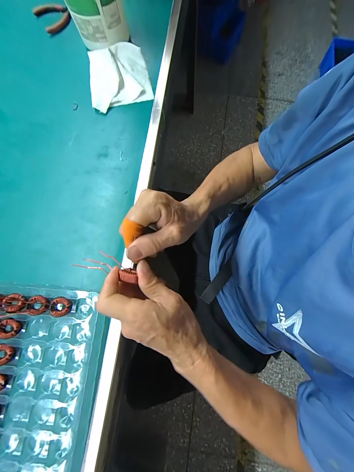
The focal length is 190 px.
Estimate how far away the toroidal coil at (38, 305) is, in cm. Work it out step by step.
Edge pixels: (26, 305), (49, 305)
Physical size ~ 3.3 cm
Size in the image = 49 - 26 = 23 px
Distance from the camera = focal length * physical size / size in the image = 190 * 3.3 / 23 = 27.3 cm
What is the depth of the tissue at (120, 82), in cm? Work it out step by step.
Edge pixels: (113, 45), (130, 104)
Physical size ~ 12.4 cm
Size in the image = sqrt((130 - 113)**2 + (104 - 45)**2) = 61 px
Distance from the camera = focal length * physical size / size in the image = 190 * 12.4 / 61 = 38.6 cm
